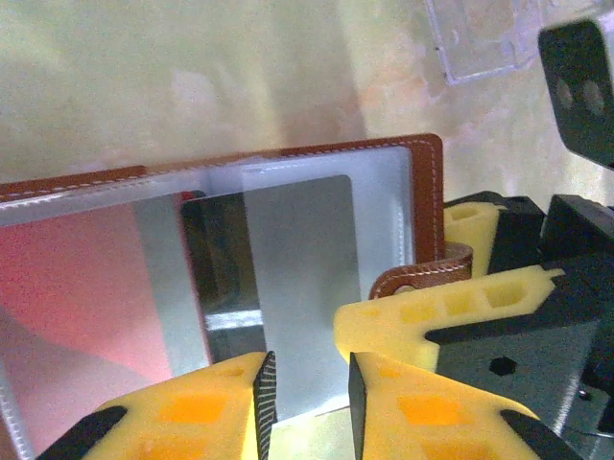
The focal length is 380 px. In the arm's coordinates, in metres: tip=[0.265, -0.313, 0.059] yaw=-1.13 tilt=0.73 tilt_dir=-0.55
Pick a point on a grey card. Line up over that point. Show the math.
Grey card: at (297, 278)
Where the gripper would land: (250, 309)
Error right in the image ≈ 0.016 m
Error up in the image ≈ 0.008 m
Image right, in the arm's axes = (cos(yaw), sin(yaw)) = (cos(-1.13), sin(-1.13)) = (0.427, -0.904)
Image up, in the arm's axes = (-sin(yaw), cos(yaw)) = (0.904, 0.427)
Move = error right × image right + error up × image up = 0.016 × (0.427, -0.904) + 0.008 × (0.904, 0.427) = (0.014, -0.011) m
New position = tip + move = (0.265, -0.313) + (0.014, -0.011) = (0.279, -0.324) m
Distance to move = √(0.014² + (-0.011)²) = 0.018 m
Already lined up (within 0.02 m)? 0.018 < 0.02, so yes
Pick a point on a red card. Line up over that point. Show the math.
Red card: at (86, 287)
Where the gripper would land: (250, 309)
Error right in the image ≈ -0.045 m
Error up in the image ≈ 0.012 m
Image right, in the arm's axes = (cos(yaw), sin(yaw)) = (cos(-1.13), sin(-1.13)) = (0.427, -0.904)
Image up, in the arm's axes = (-sin(yaw), cos(yaw)) = (0.904, 0.427)
Move = error right × image right + error up × image up = -0.045 × (0.427, -0.904) + 0.012 × (0.904, 0.427) = (-0.008, 0.046) m
New position = tip + move = (0.265, -0.313) + (-0.008, 0.046) = (0.257, -0.267) m
Distance to move = √((-0.008)² + 0.046²) = 0.047 m
Already lined up (within 0.02 m)? 0.047 ≥ 0.02, so no
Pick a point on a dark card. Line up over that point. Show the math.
Dark card: at (221, 278)
Where the gripper would land: (250, 309)
Error right in the image ≈ -0.009 m
Error up in the image ≈ 0.011 m
Image right, in the arm's axes = (cos(yaw), sin(yaw)) = (cos(-1.13), sin(-1.13)) = (0.427, -0.904)
Image up, in the arm's axes = (-sin(yaw), cos(yaw)) = (0.904, 0.427)
Move = error right × image right + error up × image up = -0.009 × (0.427, -0.904) + 0.011 × (0.904, 0.427) = (0.006, 0.013) m
New position = tip + move = (0.265, -0.313) + (0.006, 0.013) = (0.271, -0.300) m
Distance to move = √(0.006² + 0.013²) = 0.014 m
Already lined up (within 0.02 m)? 0.014 < 0.02, so yes
